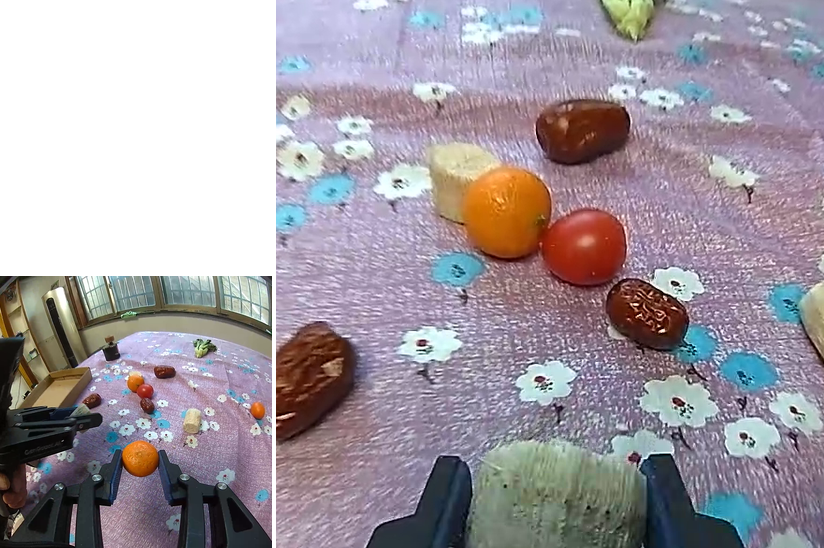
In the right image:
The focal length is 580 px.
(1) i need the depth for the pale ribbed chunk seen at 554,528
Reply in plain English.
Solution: The camera's distance to the pale ribbed chunk seen at 554,528 comes out to 0.097 meters.
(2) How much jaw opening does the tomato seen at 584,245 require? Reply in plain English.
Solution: A grasp on the tomato seen at 584,245 requires a jaw opening of about 0.034 meters.
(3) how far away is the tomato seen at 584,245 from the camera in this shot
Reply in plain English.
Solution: From where the picture was taken, the tomato seen at 584,245 is about 0.216 meters away.
